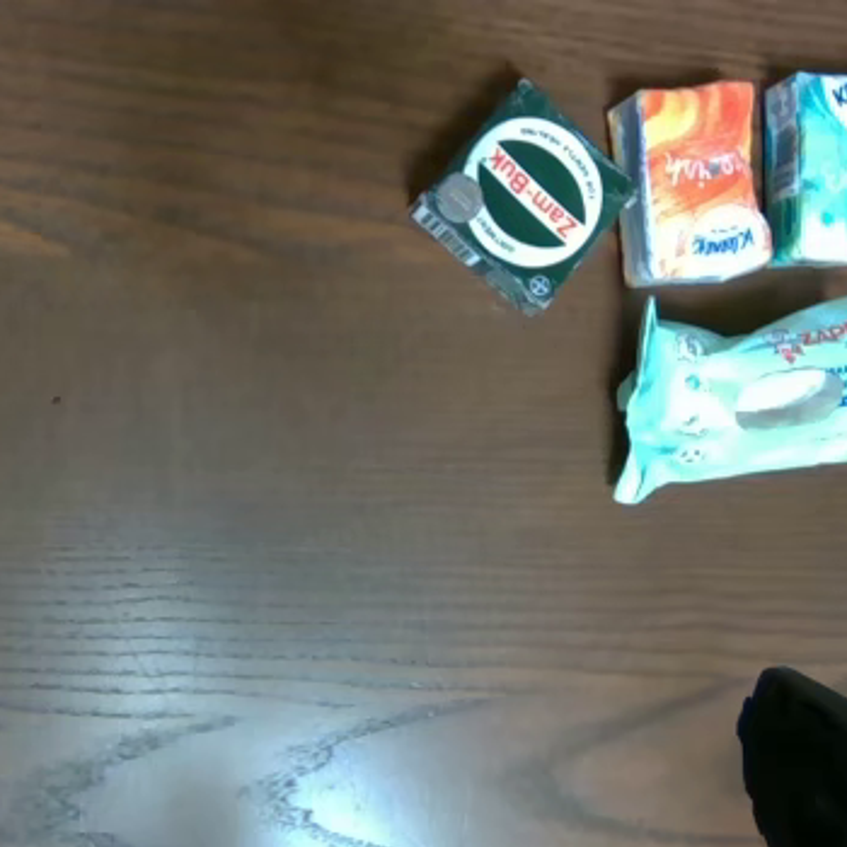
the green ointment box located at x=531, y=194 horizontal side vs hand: right
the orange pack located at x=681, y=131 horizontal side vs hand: right
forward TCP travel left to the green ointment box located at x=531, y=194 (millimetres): 235
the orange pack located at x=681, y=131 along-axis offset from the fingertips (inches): 9.8
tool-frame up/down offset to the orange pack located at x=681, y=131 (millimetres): 45 up
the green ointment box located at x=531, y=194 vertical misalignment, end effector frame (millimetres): 24 up
